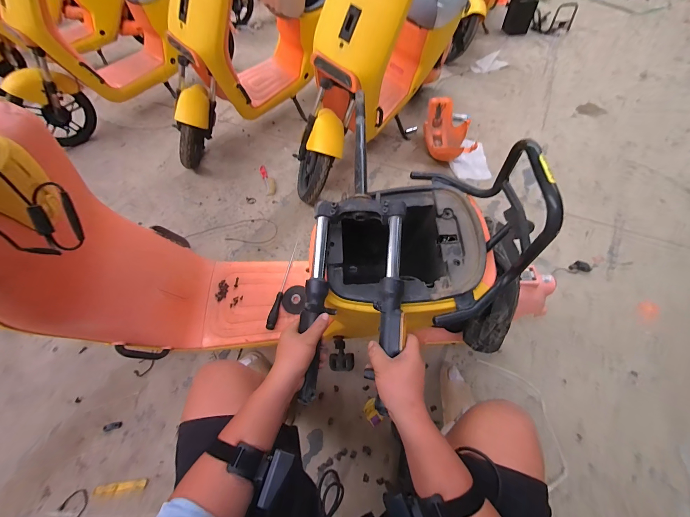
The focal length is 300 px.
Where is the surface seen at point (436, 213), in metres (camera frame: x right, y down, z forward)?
(0.187, -0.092, 0.608)

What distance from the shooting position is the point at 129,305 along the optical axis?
0.71 m

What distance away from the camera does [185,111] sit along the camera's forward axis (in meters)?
1.40

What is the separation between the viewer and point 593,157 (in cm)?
178.2

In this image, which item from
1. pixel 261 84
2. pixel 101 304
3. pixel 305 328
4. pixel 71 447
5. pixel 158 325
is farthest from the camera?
pixel 261 84

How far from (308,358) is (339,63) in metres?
1.07

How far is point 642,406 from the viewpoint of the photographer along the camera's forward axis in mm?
1022

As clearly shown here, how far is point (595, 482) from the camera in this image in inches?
34.98

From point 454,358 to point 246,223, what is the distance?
1.07m

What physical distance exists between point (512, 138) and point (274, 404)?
2019mm

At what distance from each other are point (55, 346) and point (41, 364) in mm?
62

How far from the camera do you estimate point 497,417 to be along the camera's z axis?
1.528ft

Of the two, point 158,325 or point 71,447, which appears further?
point 71,447

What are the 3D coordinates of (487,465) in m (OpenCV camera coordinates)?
(0.205, 0.298, 0.428)

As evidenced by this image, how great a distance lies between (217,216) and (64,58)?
46.85 inches

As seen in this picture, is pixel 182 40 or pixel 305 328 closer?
pixel 305 328

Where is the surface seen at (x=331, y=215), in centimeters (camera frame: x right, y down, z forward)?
(-2.5, -8.2, 56.6)

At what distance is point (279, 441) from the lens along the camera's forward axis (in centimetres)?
58.4

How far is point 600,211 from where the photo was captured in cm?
151.1

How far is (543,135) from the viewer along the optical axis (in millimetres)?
1874

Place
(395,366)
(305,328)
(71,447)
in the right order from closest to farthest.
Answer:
1. (395,366)
2. (305,328)
3. (71,447)

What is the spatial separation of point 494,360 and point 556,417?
0.25 metres

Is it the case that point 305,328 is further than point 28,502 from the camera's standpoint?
No
